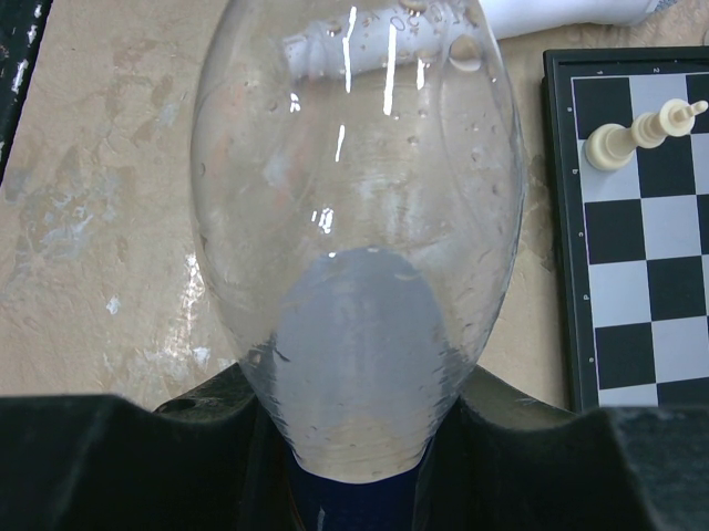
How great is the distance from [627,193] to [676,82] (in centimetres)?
7.2

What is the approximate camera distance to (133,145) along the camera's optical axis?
0.236 m

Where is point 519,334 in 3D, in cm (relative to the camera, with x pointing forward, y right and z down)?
(26.0, 9.3, 3.7)

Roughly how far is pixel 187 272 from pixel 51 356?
0.084m

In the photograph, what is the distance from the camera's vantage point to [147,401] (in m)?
0.236

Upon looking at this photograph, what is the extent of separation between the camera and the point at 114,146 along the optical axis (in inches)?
9.26

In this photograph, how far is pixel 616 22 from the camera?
0.251 m

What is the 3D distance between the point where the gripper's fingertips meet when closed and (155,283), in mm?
143

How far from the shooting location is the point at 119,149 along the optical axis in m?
0.235

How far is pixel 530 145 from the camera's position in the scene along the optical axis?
0.261 metres

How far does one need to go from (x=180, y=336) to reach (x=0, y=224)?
0.111 metres

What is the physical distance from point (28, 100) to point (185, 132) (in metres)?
0.083

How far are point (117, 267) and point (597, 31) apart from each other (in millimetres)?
313

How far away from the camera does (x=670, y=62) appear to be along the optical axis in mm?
250

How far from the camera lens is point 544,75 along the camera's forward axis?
0.246 meters

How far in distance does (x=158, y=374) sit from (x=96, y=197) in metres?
0.102

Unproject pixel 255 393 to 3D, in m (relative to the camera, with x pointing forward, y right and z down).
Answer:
(0.082, -0.020, 0.023)

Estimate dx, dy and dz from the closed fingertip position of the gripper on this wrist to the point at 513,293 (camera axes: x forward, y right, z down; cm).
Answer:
(11.0, 9.1, -0.5)

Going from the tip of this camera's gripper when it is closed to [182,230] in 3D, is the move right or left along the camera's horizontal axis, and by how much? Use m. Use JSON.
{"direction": "left", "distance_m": 0.098}

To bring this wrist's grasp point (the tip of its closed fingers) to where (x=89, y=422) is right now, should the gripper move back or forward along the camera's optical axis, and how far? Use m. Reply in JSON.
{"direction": "back", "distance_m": 0.117}

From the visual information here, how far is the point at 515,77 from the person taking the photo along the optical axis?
260 mm

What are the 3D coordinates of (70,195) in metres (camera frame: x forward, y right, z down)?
(0.232, -0.158, -0.042)
